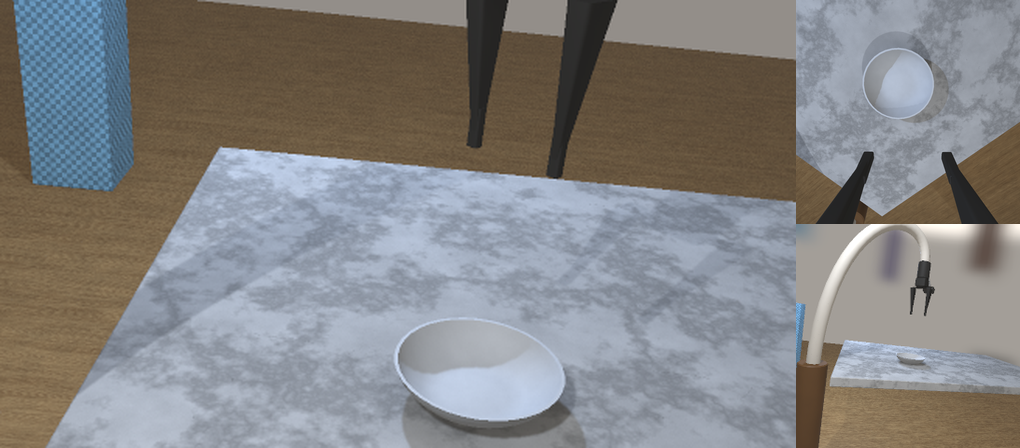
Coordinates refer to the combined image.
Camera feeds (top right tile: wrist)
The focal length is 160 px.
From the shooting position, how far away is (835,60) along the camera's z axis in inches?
12.71

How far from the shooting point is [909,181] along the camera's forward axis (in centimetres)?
43.8

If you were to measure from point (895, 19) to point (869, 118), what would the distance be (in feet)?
0.703

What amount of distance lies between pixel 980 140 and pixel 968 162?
102.7 cm

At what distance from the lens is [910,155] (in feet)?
1.340

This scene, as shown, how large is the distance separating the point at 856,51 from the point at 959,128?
288 millimetres

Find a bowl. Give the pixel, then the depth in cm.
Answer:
[898, 83], 33.8 cm

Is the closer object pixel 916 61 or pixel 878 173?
pixel 916 61

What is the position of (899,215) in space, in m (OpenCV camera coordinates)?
(-0.083, 0.997, 1.512)

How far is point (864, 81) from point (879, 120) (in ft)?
0.341

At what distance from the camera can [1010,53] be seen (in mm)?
325

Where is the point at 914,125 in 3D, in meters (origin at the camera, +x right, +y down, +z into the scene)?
(0.015, 0.031, 0.378)

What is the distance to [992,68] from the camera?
1.099ft

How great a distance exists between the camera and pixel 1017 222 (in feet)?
5.182

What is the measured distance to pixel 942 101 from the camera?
0.358 metres

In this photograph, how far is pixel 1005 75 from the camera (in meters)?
0.340

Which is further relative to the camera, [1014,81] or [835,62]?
[1014,81]

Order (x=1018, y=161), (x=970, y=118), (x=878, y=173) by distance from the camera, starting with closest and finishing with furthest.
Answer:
(x=970, y=118)
(x=878, y=173)
(x=1018, y=161)
